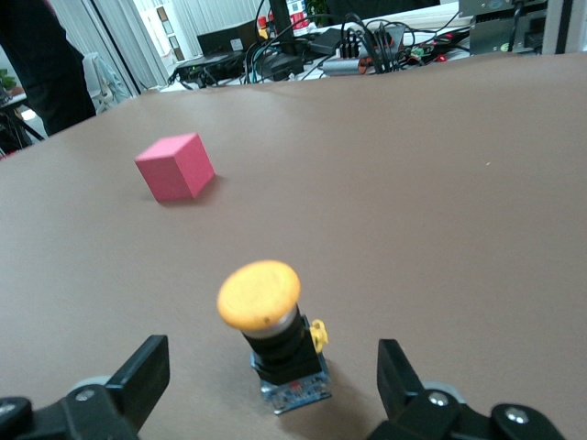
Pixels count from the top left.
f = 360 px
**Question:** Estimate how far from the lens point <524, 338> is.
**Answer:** Around 18.7 cm

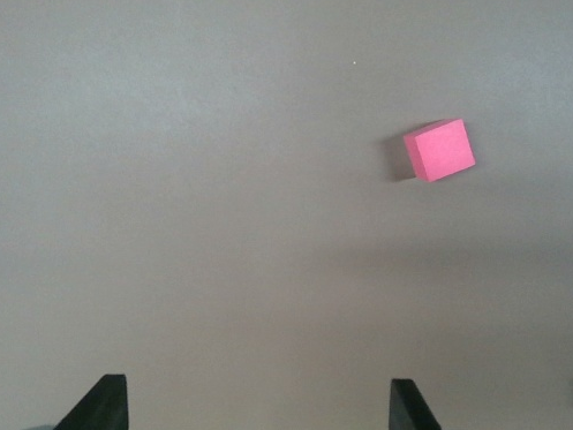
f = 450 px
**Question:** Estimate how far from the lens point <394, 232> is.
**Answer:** Around 62.2 cm

